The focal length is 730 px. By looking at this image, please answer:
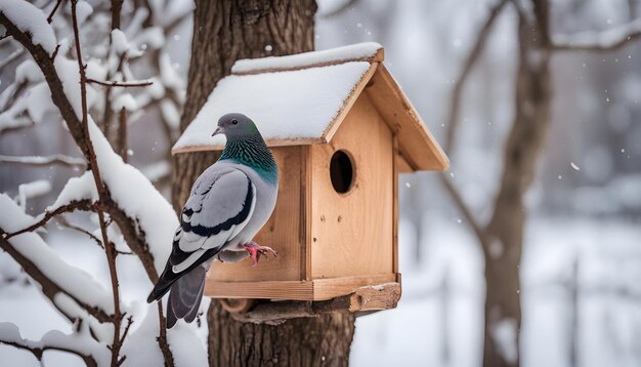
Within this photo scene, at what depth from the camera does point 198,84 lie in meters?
3.89

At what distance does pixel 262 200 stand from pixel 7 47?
3.51 meters

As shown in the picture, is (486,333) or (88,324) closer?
(88,324)

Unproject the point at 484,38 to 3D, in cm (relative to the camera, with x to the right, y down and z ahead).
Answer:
(170, -150, 756)

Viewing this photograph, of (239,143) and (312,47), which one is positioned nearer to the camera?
(239,143)

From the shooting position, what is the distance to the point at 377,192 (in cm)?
332

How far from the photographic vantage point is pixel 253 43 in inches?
149

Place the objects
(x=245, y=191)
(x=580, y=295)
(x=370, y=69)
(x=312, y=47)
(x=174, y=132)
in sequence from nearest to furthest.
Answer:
(x=245, y=191), (x=370, y=69), (x=312, y=47), (x=174, y=132), (x=580, y=295)

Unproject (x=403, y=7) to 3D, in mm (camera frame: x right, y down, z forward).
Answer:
(1210, -2545, 10602)

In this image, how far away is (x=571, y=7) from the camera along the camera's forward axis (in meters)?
9.28

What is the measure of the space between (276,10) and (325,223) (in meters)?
1.40

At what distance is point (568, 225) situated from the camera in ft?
56.4

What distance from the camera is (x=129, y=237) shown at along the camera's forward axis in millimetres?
3129

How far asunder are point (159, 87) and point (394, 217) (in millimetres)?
2974

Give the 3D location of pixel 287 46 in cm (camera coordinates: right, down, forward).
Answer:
(-17, -72, 383)

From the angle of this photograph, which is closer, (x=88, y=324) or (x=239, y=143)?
(x=239, y=143)

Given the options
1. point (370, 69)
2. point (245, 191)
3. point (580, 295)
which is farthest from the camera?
point (580, 295)

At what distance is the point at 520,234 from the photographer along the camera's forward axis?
24.0 feet

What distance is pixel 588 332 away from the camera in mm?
11945

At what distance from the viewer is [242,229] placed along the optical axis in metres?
2.58

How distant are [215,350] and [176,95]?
10.3 ft

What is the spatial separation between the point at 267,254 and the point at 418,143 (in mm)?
1003

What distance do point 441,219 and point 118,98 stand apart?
15.4 m
